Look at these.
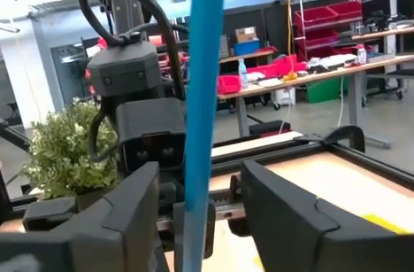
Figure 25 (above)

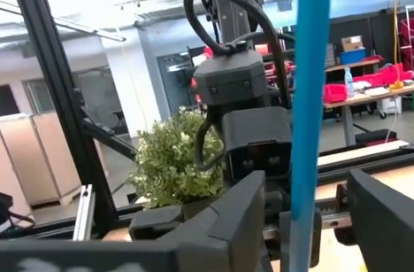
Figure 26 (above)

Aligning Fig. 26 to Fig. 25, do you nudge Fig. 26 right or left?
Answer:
Left
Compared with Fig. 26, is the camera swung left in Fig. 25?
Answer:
No
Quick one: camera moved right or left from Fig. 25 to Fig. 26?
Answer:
Left
